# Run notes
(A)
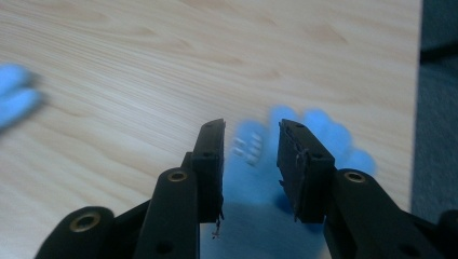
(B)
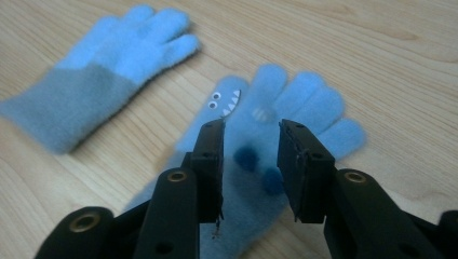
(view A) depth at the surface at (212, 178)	3.0 inches
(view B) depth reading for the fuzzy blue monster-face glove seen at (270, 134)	5.1 inches
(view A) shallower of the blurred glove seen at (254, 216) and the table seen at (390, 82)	the blurred glove
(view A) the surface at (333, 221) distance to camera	2.7 inches
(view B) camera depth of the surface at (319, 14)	7.0 inches
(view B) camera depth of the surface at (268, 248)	4.7 inches
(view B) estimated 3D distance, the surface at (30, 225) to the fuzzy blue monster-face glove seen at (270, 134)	5.7 inches
